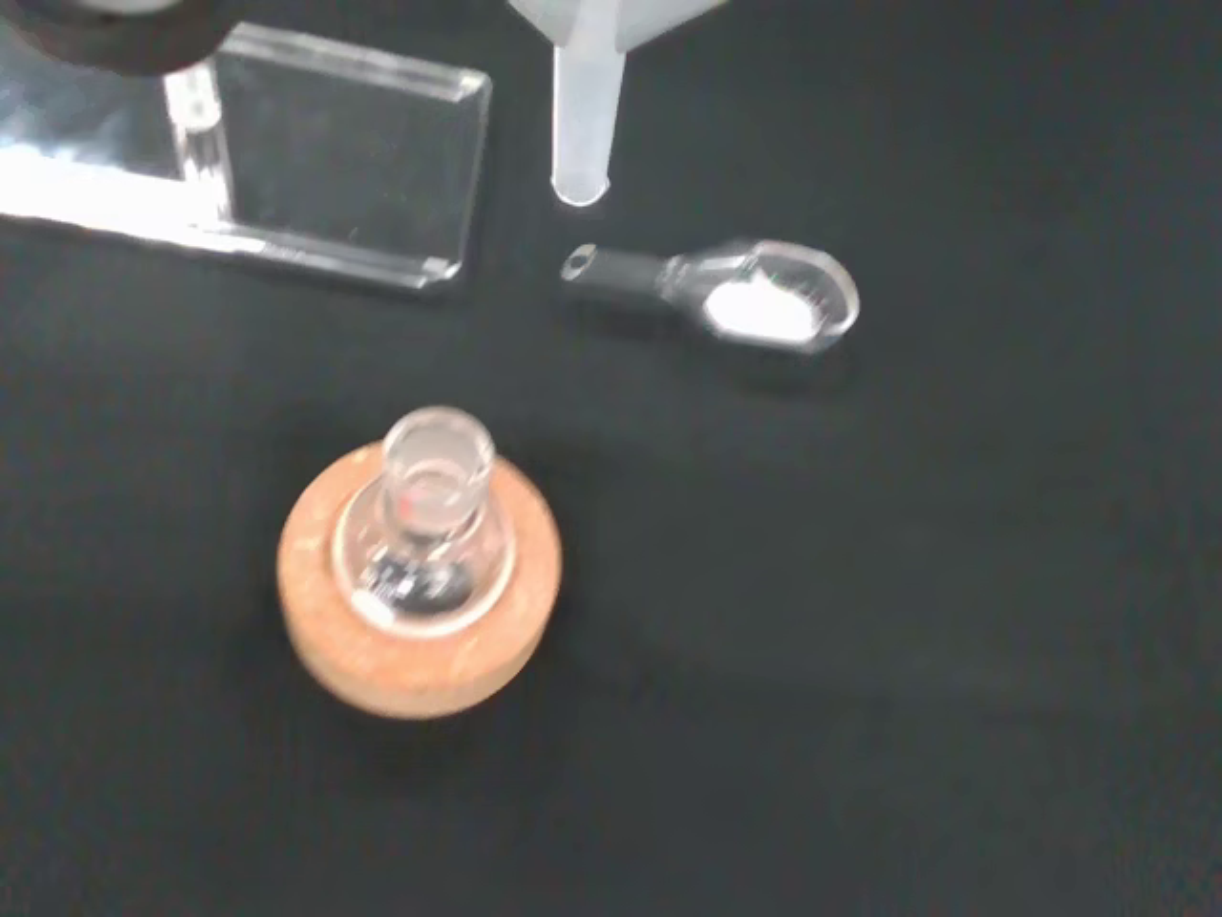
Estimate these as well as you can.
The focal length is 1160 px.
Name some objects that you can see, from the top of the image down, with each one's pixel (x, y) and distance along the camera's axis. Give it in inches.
1. clear acrylic stand: [293, 149]; 16.7 in
2. glass round-bottom flask: [426, 549]; 12.1 in

